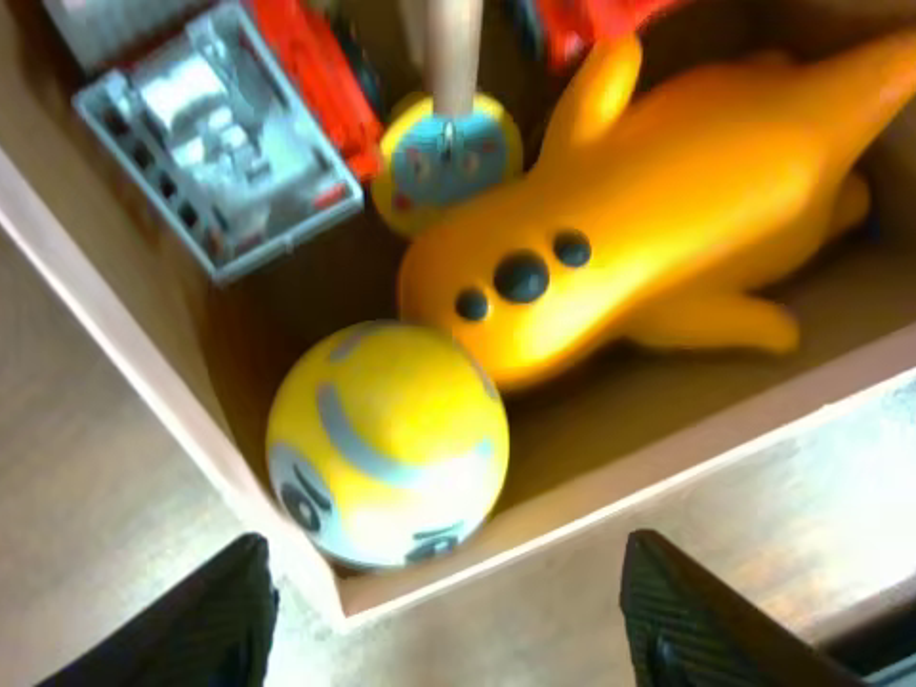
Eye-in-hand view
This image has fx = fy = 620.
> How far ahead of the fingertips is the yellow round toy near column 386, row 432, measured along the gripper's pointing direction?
About 0.037m along the axis.
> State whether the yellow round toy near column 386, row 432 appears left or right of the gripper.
Left!
